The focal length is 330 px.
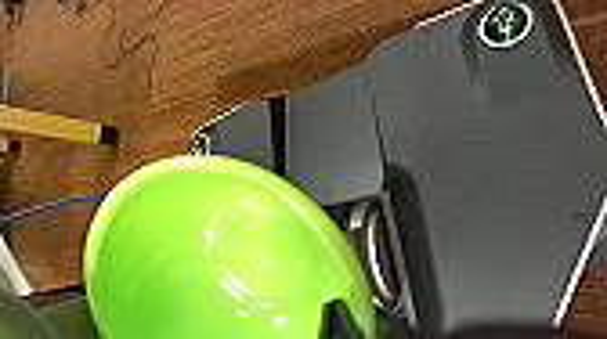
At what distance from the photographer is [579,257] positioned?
0.323 m

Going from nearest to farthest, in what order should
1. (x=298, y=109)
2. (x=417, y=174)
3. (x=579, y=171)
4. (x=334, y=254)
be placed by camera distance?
(x=334, y=254), (x=579, y=171), (x=417, y=174), (x=298, y=109)

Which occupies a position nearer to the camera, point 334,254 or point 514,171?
point 334,254

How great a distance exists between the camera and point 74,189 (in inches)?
49.85

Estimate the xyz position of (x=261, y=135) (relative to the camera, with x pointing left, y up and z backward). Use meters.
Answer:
(0.075, 0.064, -0.604)

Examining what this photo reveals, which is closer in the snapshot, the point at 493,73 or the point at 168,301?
the point at 168,301

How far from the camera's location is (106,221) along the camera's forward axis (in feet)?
0.456

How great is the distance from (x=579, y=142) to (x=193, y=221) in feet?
1.284

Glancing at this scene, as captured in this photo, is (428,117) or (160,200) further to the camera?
(428,117)

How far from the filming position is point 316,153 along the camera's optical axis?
1.886 ft

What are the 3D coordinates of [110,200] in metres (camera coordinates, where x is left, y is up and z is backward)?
(0.081, -0.013, -0.137)

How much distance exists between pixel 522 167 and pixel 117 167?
44.16 inches

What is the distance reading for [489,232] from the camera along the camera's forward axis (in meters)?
0.373

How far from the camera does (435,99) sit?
1.399ft

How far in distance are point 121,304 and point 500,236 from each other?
0.377m

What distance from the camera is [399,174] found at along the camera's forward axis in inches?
16.84

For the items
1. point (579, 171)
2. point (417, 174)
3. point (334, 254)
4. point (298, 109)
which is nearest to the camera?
point (334, 254)

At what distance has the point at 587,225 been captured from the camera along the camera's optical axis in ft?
1.064

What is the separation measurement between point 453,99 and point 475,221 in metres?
0.155

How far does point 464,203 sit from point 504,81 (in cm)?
15.4

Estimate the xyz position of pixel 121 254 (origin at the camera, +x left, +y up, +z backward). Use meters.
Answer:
(0.081, -0.038, -0.145)

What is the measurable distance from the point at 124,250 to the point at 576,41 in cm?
47.8

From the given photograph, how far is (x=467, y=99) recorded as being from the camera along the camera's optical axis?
40.7cm
